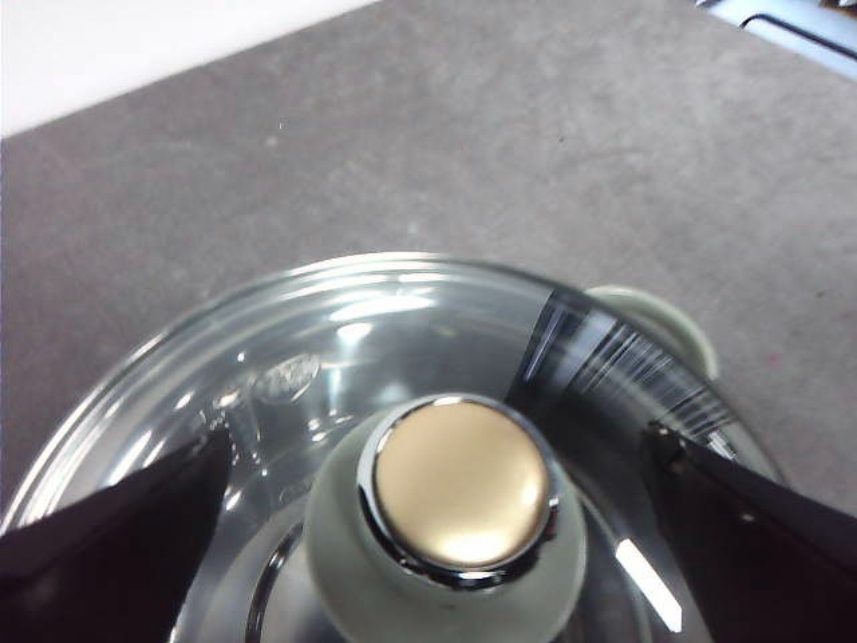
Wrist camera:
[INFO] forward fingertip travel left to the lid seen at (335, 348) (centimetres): 10.8
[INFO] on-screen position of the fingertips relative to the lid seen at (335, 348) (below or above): below
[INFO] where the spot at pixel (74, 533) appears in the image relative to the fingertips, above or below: below
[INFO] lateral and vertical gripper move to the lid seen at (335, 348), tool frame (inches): 1.6 to the left / 0.9 down
